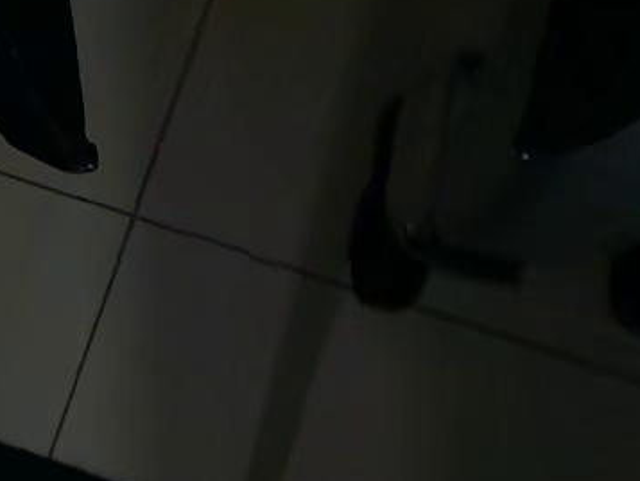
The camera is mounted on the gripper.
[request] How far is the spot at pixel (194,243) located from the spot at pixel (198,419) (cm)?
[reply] Roughly 16.0cm in a straight line.
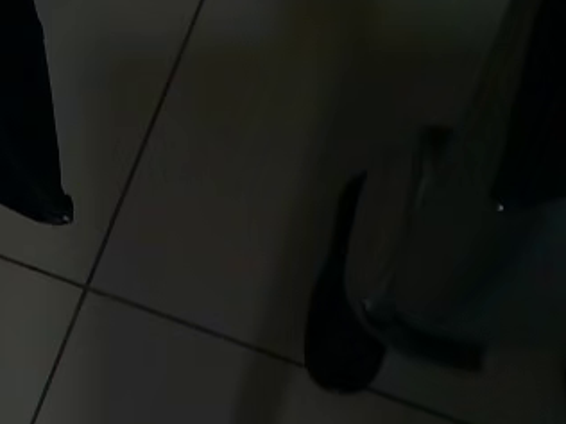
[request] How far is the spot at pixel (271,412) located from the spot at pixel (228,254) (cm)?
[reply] Roughly 14.7cm in a straight line.
